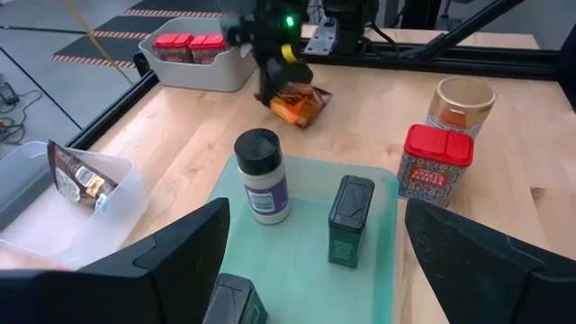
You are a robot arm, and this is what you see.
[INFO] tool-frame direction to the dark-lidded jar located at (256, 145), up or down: down
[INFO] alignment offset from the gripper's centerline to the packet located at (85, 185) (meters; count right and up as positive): (-0.26, -0.09)
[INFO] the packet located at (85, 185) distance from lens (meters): 0.35
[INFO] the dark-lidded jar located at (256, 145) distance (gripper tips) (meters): 0.18
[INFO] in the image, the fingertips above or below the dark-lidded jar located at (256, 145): below
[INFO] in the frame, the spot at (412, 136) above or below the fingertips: above
